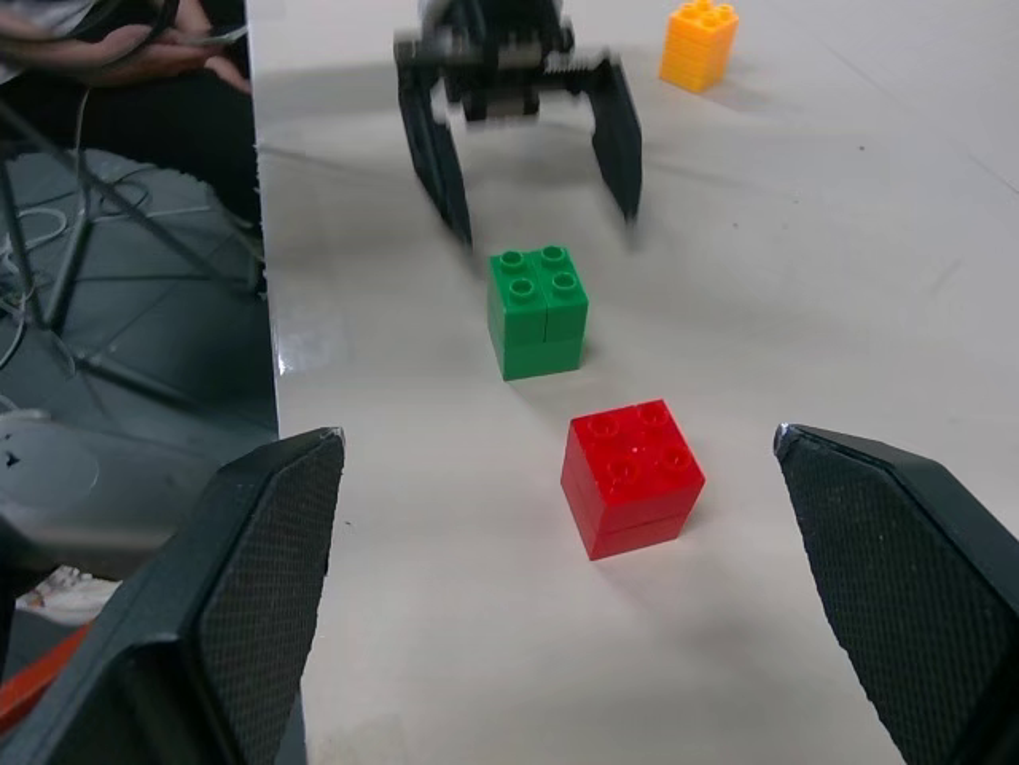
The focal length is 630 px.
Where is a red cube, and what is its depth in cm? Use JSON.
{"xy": [631, 474], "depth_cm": 17.5}
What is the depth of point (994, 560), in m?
0.06
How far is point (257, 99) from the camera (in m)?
0.37
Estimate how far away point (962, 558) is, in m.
0.06
